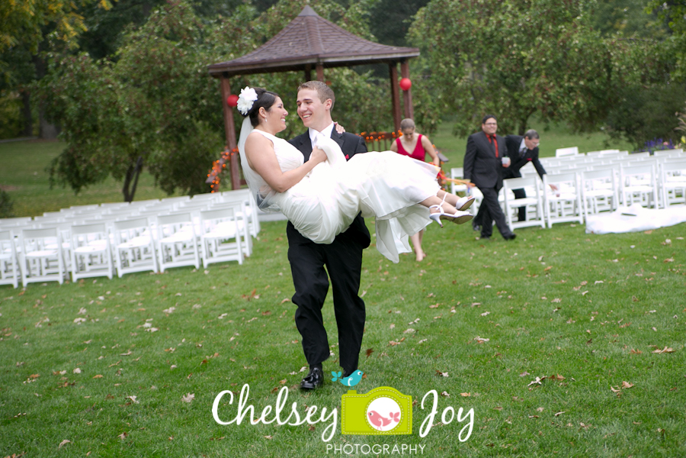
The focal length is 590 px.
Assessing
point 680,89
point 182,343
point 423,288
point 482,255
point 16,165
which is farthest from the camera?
point 16,165

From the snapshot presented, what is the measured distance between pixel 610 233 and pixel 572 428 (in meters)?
7.24

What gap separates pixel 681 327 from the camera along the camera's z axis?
4957mm

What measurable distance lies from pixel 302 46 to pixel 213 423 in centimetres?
1394

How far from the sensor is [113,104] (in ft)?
69.5

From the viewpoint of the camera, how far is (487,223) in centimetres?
1073

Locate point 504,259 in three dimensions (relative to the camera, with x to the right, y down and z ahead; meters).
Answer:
(2.42, 0.45, 8.80)

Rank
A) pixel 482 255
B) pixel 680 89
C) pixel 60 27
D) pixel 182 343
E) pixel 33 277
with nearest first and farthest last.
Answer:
pixel 182 343 → pixel 482 255 → pixel 33 277 → pixel 60 27 → pixel 680 89

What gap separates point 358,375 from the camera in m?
4.44

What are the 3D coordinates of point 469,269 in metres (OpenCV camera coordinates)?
(1.79, 0.58, 8.34)

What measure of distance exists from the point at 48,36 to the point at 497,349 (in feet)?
63.0

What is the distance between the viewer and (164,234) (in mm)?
12555

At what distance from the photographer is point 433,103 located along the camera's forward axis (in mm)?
25062

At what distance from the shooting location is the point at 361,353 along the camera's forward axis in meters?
5.29

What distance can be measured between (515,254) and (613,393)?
530cm

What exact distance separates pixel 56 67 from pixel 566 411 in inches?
889

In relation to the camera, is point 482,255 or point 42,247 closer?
point 482,255

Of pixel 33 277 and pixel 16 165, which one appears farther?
pixel 16 165

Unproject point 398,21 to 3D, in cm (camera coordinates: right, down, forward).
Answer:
(388, -1453, 4138)

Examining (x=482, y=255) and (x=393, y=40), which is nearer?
(x=482, y=255)

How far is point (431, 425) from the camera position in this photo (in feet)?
12.1

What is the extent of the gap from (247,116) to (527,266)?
5.26m

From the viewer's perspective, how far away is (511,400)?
12.9 feet
